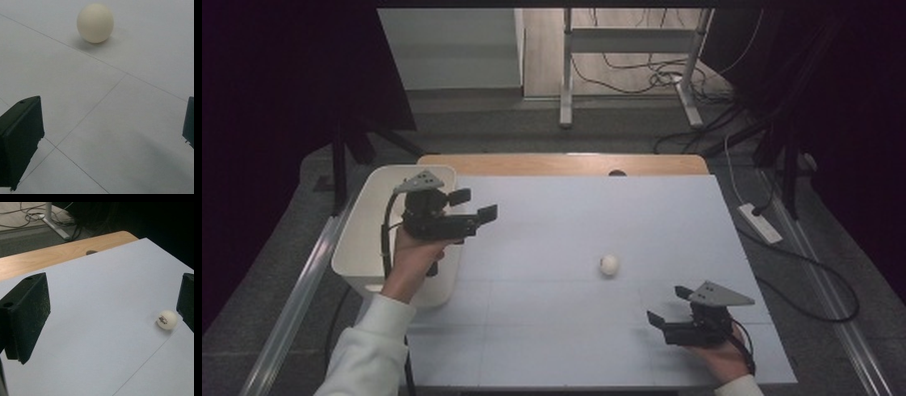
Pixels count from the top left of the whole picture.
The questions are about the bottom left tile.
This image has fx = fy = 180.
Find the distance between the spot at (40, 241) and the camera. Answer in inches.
70.0 in.
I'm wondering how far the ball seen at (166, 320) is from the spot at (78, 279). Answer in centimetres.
21.6 cm.
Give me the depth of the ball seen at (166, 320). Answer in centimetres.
34.3 cm.
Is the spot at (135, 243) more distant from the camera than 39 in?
No.
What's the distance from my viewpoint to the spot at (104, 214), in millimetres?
1791 mm.
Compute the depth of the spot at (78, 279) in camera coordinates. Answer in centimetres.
41.9 cm.
